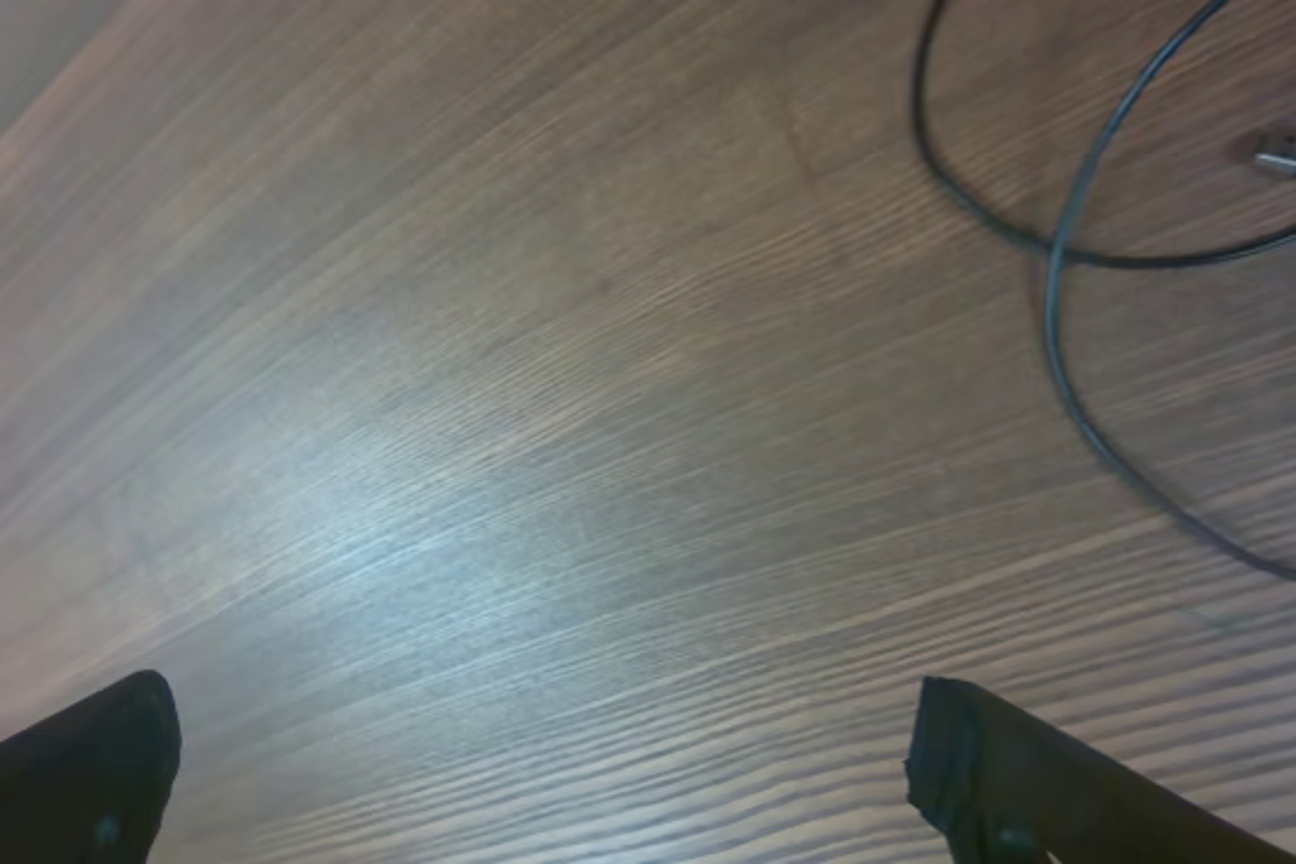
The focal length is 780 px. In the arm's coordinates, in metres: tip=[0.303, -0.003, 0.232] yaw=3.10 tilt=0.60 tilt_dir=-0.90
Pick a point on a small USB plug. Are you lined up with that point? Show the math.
Small USB plug: at (1292, 152)
Where the gripper would land, going straight down: (801, 524)
Gap right in the picture: about 0.155 m
Gap up in the picture: about 0.131 m
Picture right, in the arm's axes = (cos(yaw), sin(yaw)) = (cos(3.10), sin(3.10)) = (-0.999, 0.042)
Picture up, in the arm's axes = (-sin(yaw), cos(yaw)) = (-0.042, -0.999)
Move = gap right * picture right + gap up * picture up = 0.155 * (-0.999, 0.042) + 0.131 * (-0.042, -0.999) = (-0.160, -0.124) m
Goal = tip + move = (0.303, -0.003) + (-0.160, -0.124) = (0.143, -0.127) m
Length of the move = sqrt((-0.160)^2 + (-0.124)^2) = 0.202 m
Lined up (within 0.02 m)? 0.202 >= 0.02, so no
